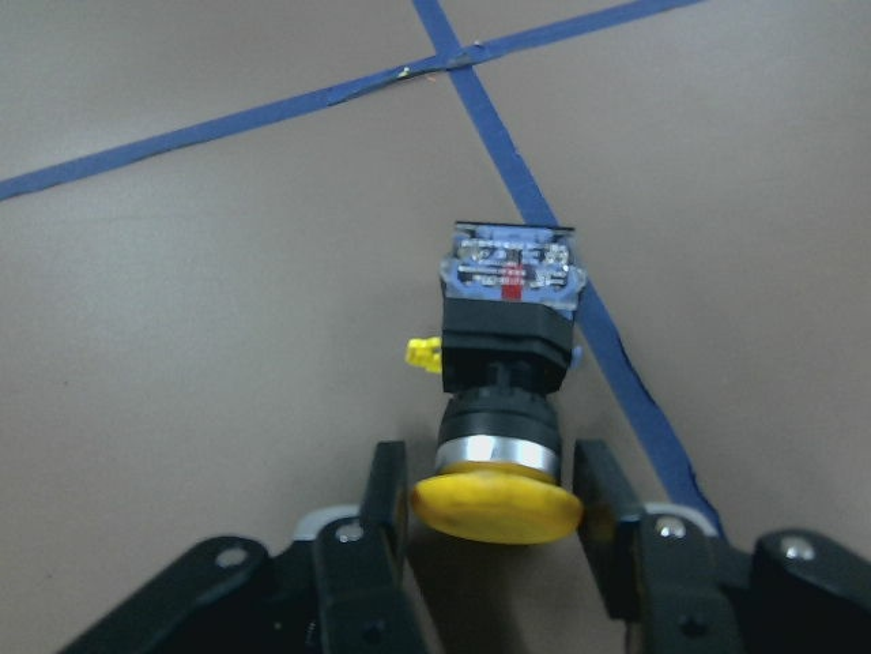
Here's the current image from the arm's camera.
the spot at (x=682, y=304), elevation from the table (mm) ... 0
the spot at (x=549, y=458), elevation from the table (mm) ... 29
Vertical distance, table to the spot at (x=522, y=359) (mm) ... 29
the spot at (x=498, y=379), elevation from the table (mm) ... 30
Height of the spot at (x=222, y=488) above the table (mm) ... 0
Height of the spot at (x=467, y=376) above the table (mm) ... 24
